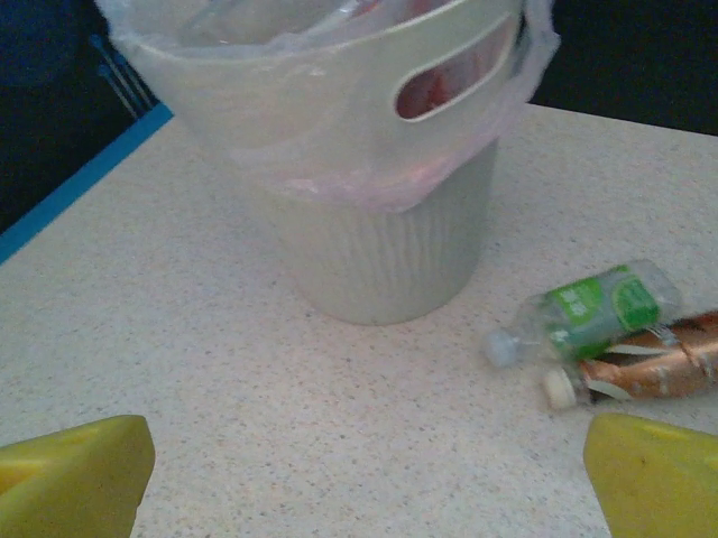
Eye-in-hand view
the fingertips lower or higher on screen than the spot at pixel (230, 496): higher
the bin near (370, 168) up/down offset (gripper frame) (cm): up by 1.2
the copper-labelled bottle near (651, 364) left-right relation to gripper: right
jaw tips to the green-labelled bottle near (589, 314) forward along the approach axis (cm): 24.0
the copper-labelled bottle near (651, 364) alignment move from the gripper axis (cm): right by 22.0 / down by 13.8
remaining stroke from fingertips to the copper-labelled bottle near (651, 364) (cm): 20.0
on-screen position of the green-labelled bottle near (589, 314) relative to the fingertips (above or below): above
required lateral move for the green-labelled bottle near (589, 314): right
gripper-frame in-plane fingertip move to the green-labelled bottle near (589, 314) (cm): right by 18.6 / down by 11.7
